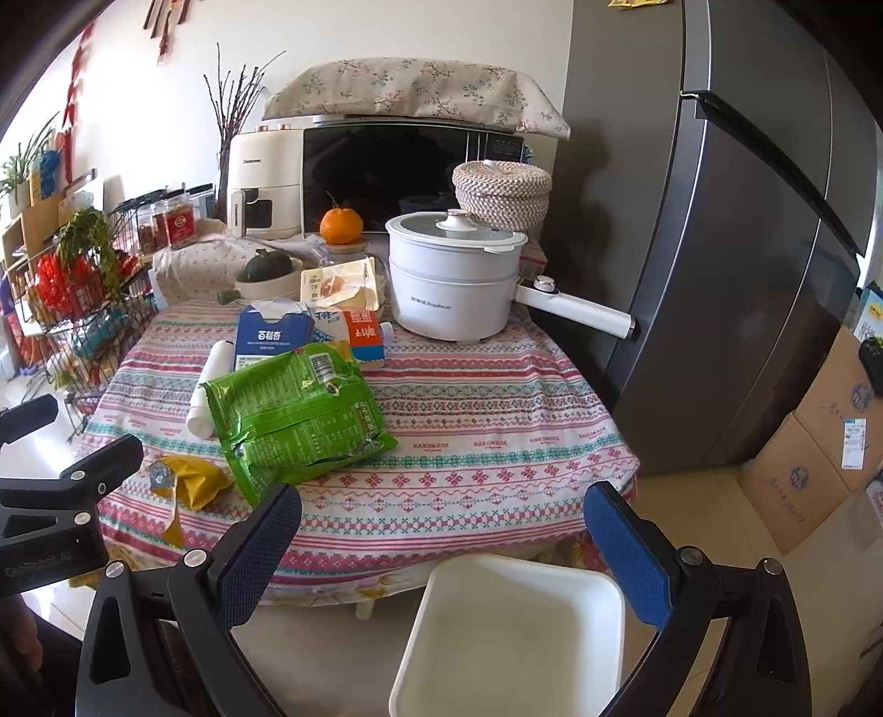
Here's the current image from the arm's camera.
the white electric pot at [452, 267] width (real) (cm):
20.3
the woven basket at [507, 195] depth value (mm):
454
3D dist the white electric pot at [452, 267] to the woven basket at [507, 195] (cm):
15.0
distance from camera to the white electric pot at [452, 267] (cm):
46.2
